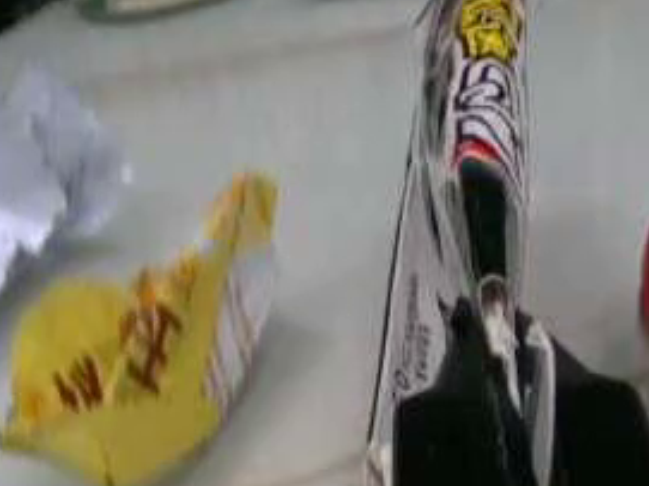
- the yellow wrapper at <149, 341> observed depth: 20.6 centimetres
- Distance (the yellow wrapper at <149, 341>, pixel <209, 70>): 30.2 centimetres
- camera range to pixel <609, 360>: 20.4 centimetres
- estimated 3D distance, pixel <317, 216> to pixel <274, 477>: 12.1 centimetres
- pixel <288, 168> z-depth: 35.5 centimetres
